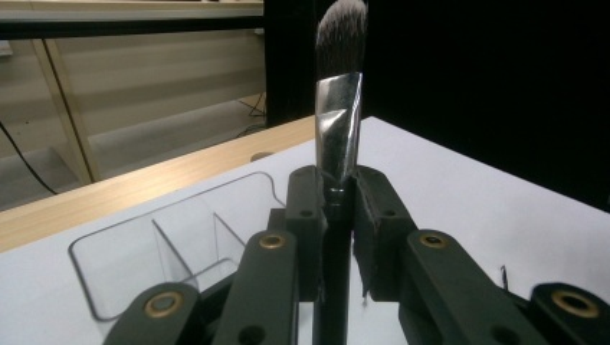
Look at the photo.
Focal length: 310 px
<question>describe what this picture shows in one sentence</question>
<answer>A dark gripper holds a makeup brush with its bristles up, with a clear divided tray on the white surface behind it.</answer>
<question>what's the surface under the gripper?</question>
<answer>white sheet on a wooden table</answer>
<question>Where along the depth axis is the makeup brush at <338, 94>, counting from the camera, in cm? Digits only.</question>
<answer>8.3</answer>
<question>What is the Euclidean distance between the makeup brush at <338, 94> and pixel <2, 206>, in cm? Digits only.</question>
<answer>169.4</answer>
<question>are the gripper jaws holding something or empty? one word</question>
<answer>holding</answer>
